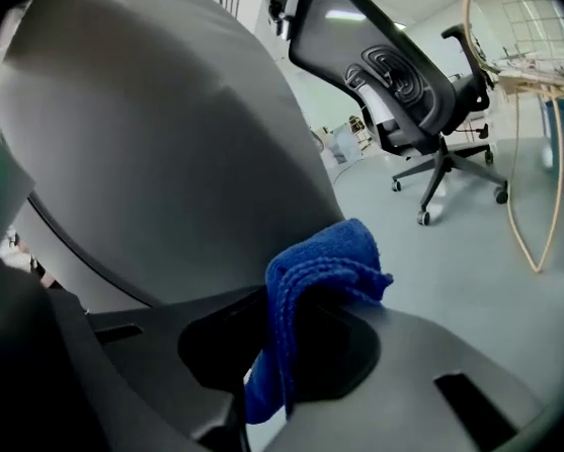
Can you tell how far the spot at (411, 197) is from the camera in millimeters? 701 mm.
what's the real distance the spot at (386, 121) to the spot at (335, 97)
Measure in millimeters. 4027 mm.
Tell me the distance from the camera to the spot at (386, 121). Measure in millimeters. 455 mm.
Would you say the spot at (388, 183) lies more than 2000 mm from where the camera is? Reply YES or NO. NO.
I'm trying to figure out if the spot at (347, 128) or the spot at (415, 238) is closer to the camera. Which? The spot at (415, 238).
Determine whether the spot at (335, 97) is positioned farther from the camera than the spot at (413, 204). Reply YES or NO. YES.
